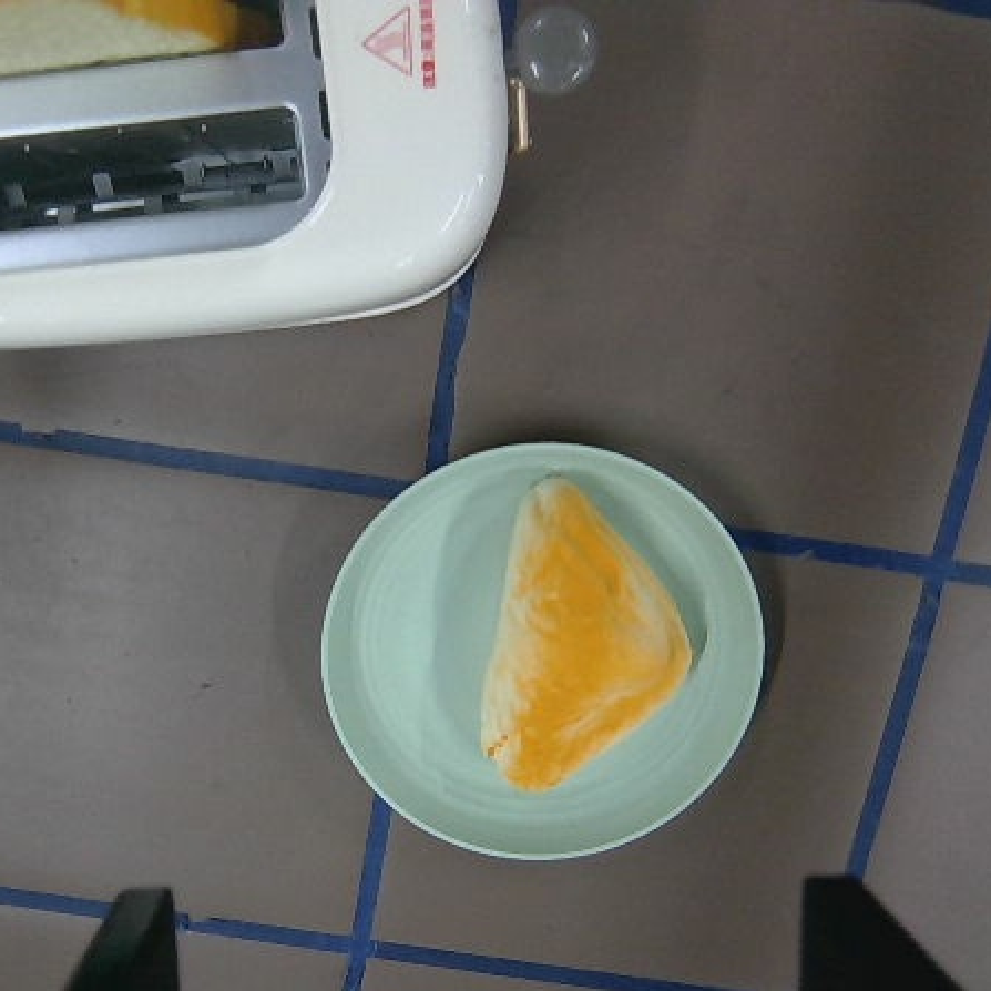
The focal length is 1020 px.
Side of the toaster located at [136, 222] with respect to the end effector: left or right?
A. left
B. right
A
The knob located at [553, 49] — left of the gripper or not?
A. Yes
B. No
B
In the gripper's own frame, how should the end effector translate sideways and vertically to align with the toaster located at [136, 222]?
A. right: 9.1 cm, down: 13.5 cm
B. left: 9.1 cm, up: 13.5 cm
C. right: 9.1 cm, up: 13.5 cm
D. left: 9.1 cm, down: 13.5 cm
B
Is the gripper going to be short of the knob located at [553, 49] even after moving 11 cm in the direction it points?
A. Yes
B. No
A
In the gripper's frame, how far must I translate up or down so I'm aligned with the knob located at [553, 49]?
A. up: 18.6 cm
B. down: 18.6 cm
A
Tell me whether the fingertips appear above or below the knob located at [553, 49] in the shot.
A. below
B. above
A
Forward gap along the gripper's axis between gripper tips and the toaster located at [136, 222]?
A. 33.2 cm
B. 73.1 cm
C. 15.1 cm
C
